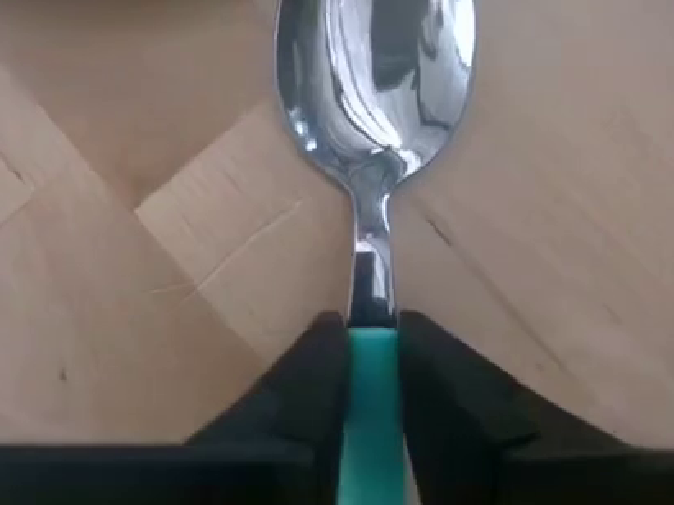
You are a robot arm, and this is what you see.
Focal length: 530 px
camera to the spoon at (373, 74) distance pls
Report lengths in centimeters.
10.2 cm
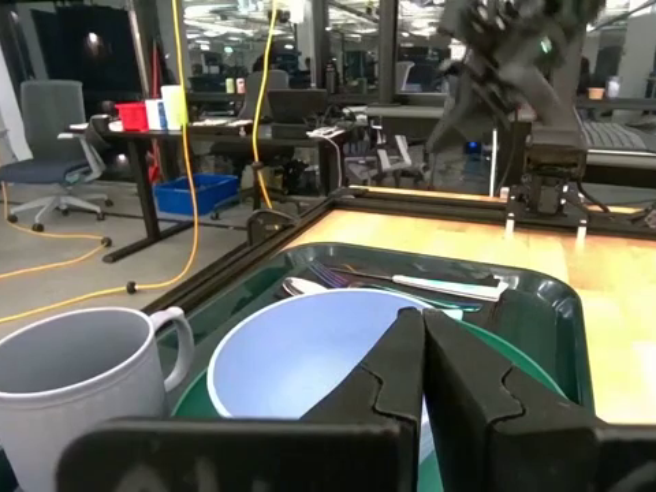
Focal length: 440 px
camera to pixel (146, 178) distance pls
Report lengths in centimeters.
271.6 cm
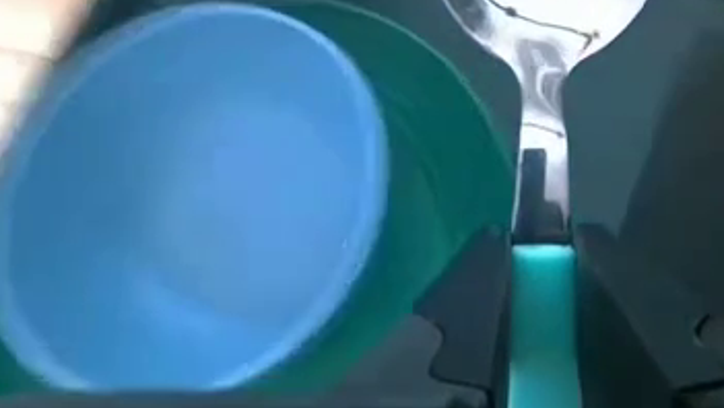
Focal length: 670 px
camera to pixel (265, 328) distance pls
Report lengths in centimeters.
28.9 cm
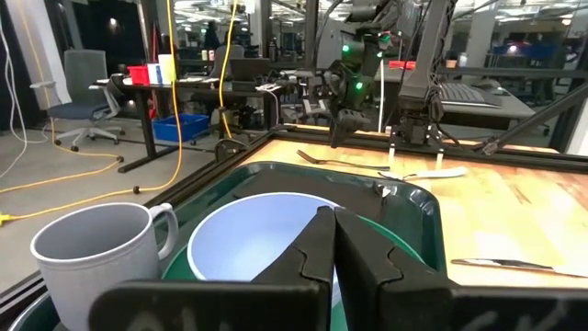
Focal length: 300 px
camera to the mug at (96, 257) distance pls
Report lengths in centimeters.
21.6 cm
